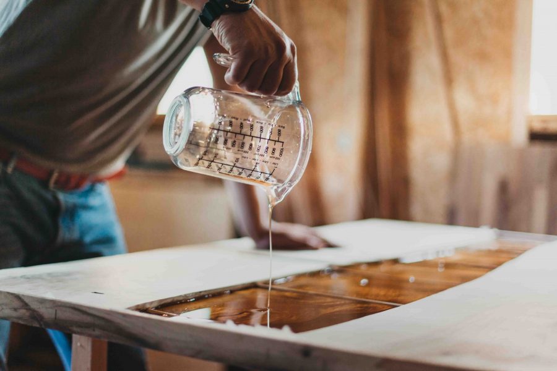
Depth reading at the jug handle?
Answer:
The camera is separated from the jug handle by 1.11m.
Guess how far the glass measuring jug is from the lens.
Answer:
By my estimate, the glass measuring jug is 1.08m from the camera.
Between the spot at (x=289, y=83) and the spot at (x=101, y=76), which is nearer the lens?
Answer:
Comparing how far the spot at (x=101, y=76) and the spot at (x=289, y=83) are from the camera, the nearer is the spot at (x=289, y=83).
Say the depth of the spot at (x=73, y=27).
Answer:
In camera coordinates, the spot at (x=73, y=27) has a depth of 1.29m.
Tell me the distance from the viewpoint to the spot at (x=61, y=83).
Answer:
The camera sees the spot at (x=61, y=83) at a depth of 1.32m.
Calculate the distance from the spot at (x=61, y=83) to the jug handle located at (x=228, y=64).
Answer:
The 3D distance between the spot at (x=61, y=83) and the jug handle located at (x=228, y=64) comes to 0.32m.
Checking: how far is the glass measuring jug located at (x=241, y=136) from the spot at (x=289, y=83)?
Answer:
The vector from the glass measuring jug located at (x=241, y=136) to the spot at (x=289, y=83) has a length of 0.09m.
